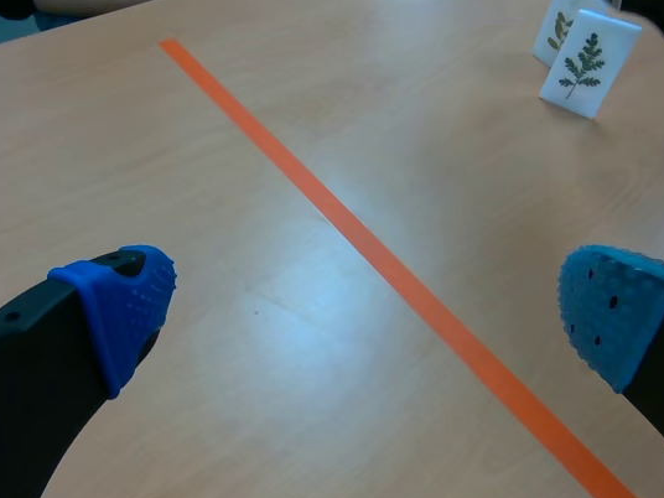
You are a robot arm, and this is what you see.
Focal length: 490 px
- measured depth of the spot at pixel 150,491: 264 mm
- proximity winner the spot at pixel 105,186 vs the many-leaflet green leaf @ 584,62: The spot at pixel 105,186
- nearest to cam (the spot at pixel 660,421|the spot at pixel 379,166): The spot at pixel 660,421
